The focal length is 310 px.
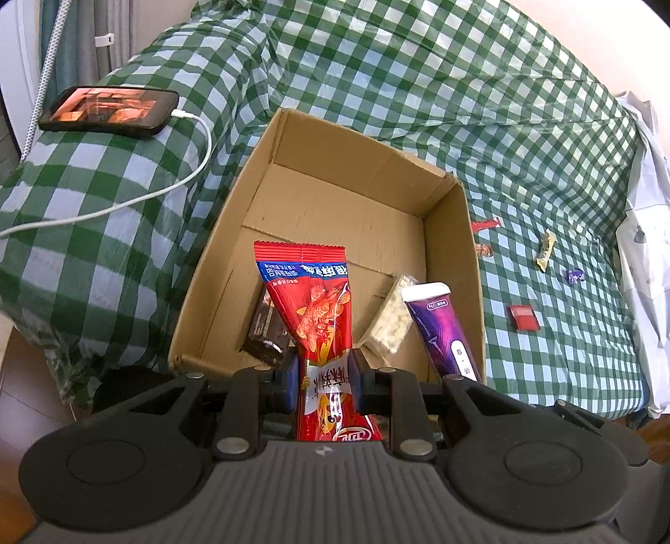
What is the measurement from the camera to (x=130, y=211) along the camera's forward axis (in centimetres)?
22.7

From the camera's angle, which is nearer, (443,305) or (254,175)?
(443,305)

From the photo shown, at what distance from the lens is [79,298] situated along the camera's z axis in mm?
179

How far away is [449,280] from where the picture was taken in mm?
381

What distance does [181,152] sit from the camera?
0.954 feet

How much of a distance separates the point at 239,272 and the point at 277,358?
0.111m

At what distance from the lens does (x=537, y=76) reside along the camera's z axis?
0.498 metres

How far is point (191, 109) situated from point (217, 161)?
13.8 cm

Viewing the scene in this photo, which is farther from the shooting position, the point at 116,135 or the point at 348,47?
the point at 348,47

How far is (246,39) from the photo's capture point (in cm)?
41.9

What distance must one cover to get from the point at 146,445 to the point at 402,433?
58 millimetres

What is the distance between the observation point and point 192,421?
7.2 centimetres

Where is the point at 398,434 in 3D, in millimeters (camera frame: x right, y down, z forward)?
(16, 35, 64)

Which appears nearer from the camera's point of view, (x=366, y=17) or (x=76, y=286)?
(x=76, y=286)

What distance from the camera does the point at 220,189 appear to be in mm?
433

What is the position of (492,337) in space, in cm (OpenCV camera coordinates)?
(27.4, 9.5, 45.6)

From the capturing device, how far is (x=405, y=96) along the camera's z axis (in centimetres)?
58.4

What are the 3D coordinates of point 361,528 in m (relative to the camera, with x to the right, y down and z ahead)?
(0.006, 0.040, 0.038)

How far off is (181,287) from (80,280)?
0.525 feet

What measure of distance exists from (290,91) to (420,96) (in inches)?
11.23

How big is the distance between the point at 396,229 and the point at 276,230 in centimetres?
18.7

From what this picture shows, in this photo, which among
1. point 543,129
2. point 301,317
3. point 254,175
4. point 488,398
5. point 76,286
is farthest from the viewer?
point 543,129

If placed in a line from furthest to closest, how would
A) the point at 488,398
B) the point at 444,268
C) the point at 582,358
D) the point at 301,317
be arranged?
the point at 582,358 > the point at 444,268 > the point at 301,317 > the point at 488,398
